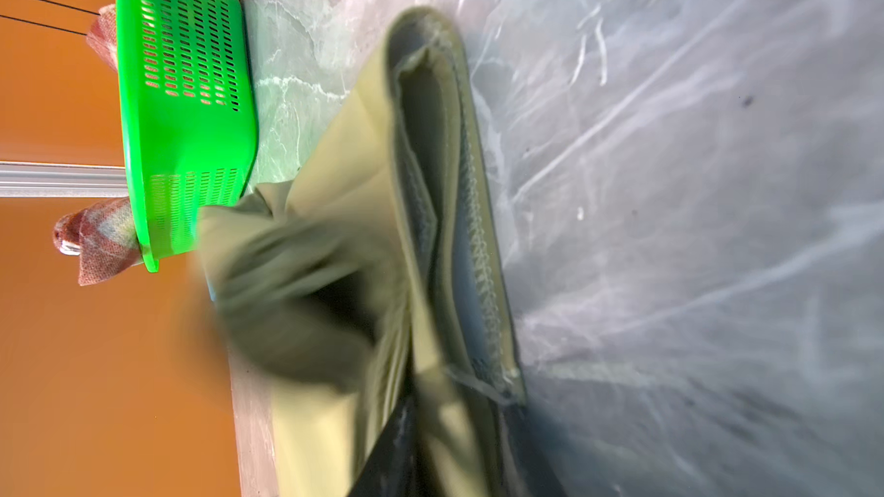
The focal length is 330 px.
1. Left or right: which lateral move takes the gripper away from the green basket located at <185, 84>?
right
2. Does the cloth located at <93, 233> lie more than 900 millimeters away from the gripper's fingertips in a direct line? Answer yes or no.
No.
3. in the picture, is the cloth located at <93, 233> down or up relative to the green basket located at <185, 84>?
down
